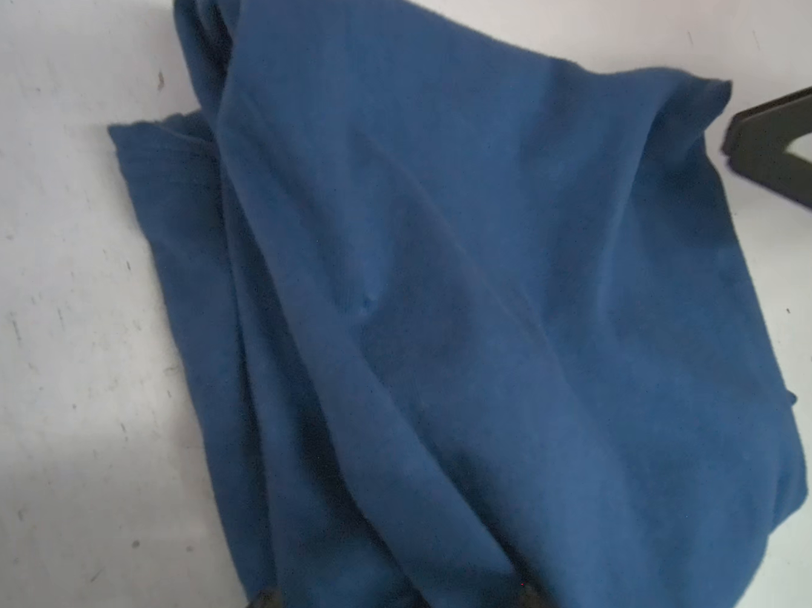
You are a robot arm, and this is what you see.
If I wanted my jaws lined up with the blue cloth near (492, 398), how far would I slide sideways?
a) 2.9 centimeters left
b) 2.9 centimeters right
b) 2.9 centimeters right
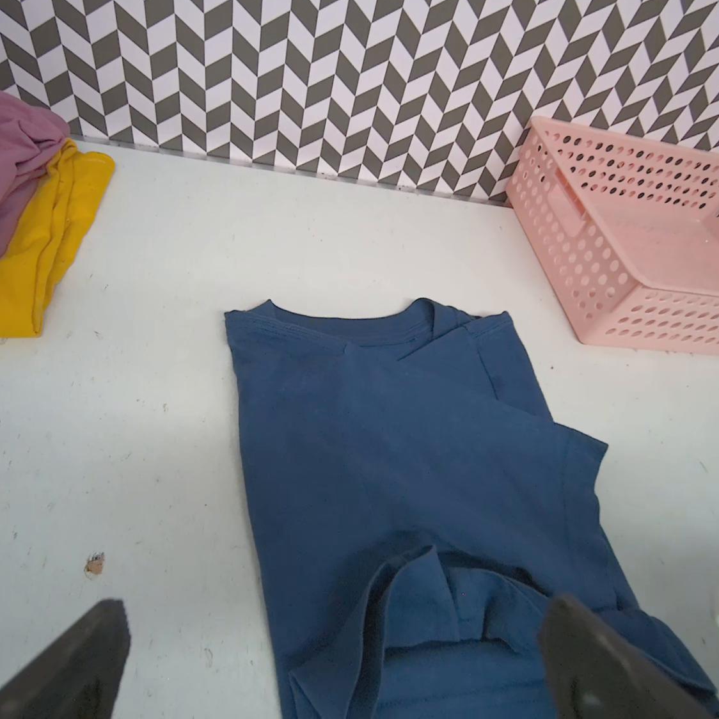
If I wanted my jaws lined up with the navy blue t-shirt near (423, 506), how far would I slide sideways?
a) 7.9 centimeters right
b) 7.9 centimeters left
a) 7.9 centimeters right
